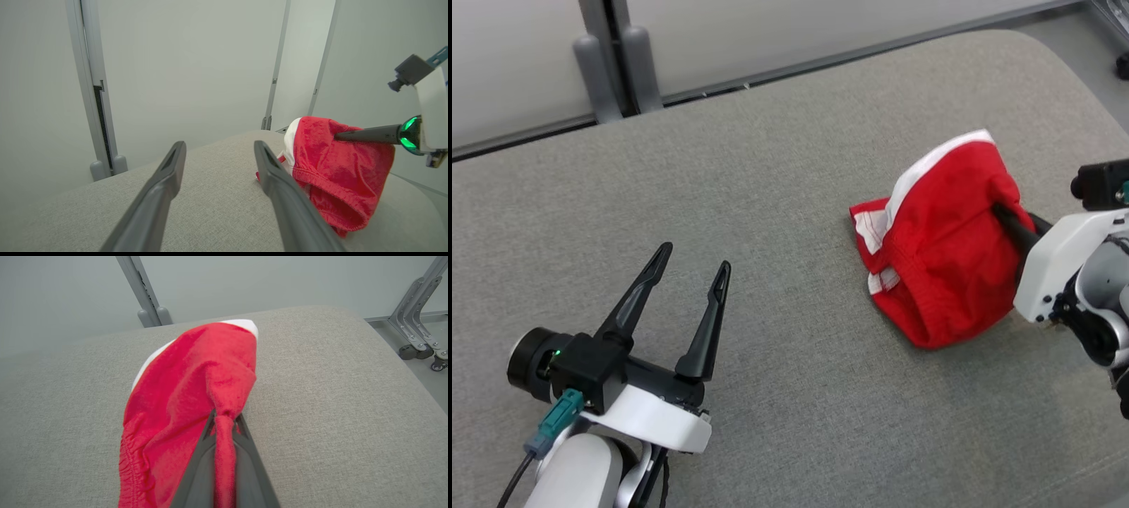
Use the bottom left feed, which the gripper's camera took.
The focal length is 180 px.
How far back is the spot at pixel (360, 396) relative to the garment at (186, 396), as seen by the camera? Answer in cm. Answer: 10
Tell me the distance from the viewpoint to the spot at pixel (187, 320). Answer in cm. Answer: 67
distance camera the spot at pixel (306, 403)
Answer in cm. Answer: 21
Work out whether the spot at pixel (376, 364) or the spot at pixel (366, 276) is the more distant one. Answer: spot at pixel (366, 276)
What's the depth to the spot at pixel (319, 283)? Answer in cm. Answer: 61
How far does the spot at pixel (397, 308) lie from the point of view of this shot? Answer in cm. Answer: 68
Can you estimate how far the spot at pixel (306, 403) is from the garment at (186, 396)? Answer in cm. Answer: 16
